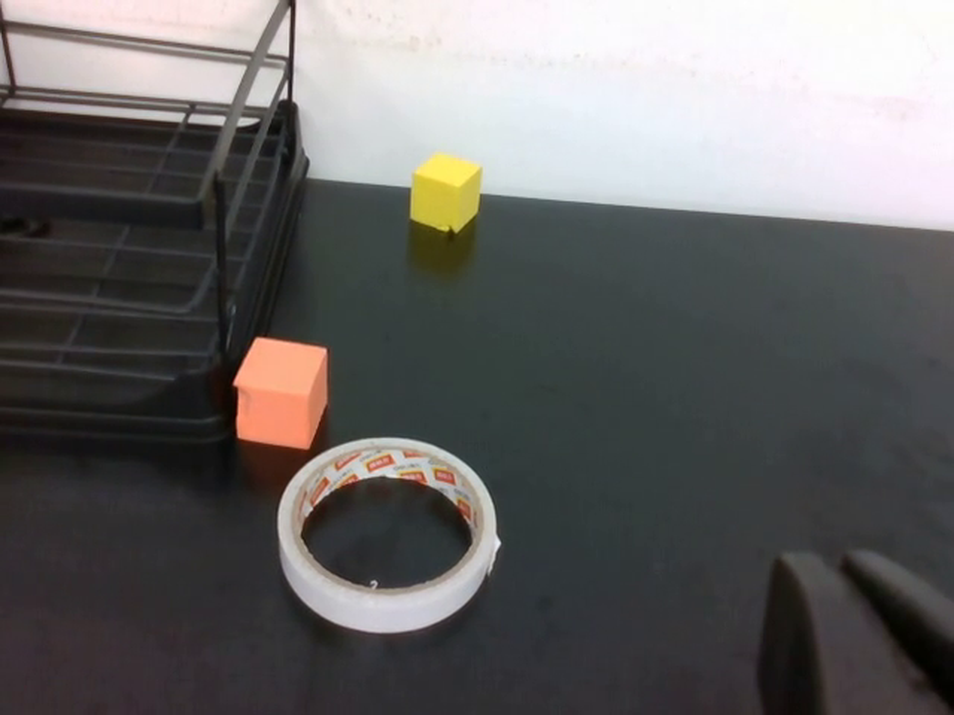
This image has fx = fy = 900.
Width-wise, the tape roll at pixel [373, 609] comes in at 9 centimeters.
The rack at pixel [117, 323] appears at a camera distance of 50 centimeters.
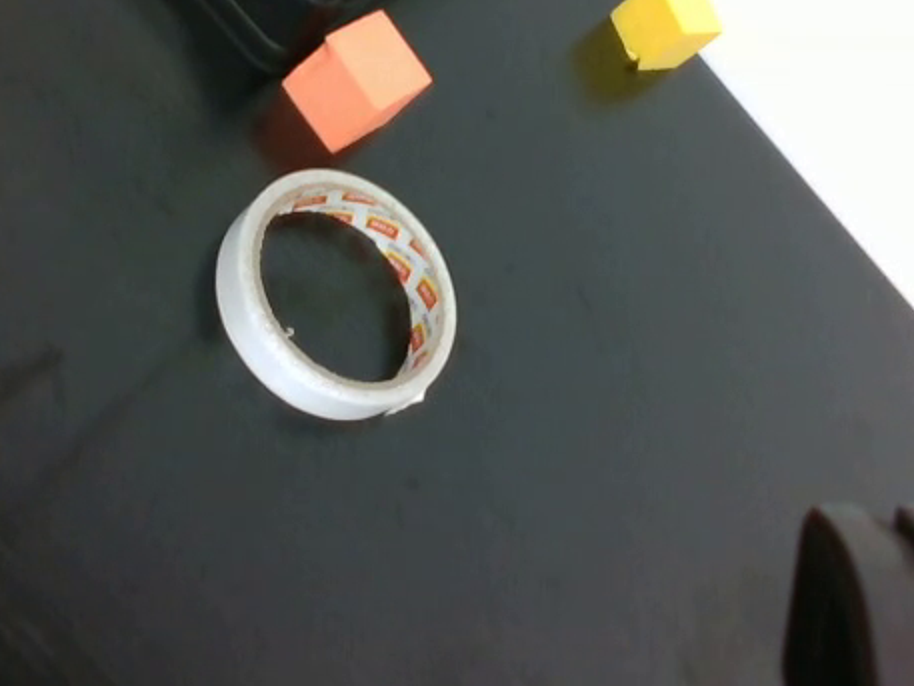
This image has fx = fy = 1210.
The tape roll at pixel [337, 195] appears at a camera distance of 49 centimeters.
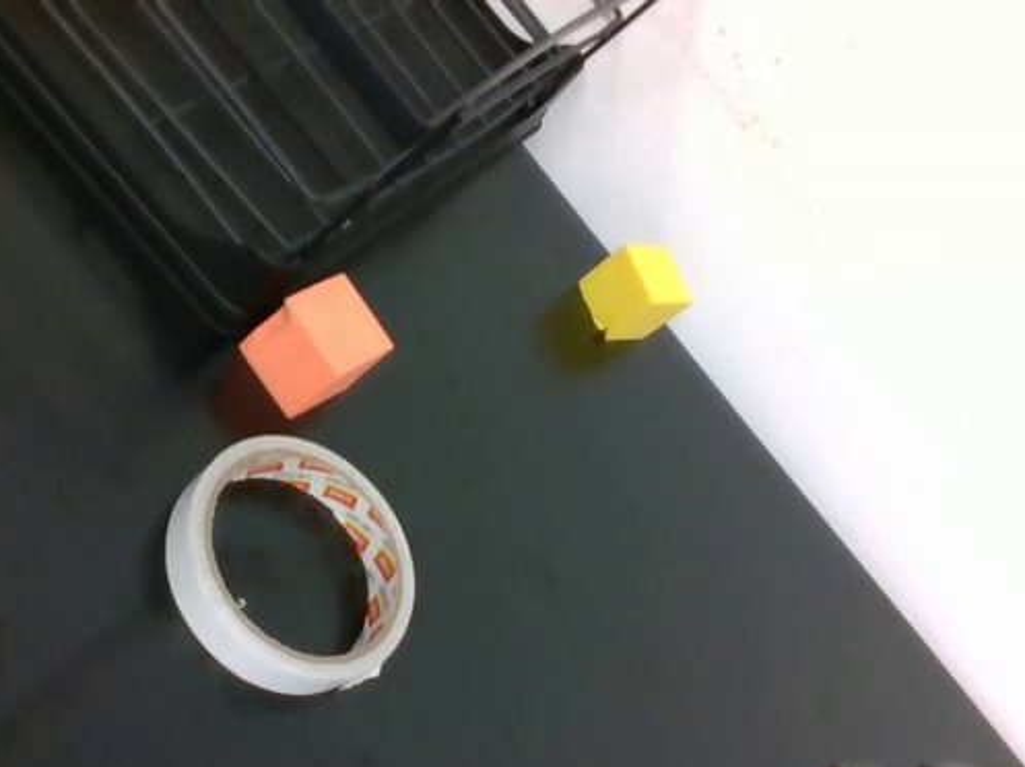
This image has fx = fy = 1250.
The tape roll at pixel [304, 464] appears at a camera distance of 49 centimeters.
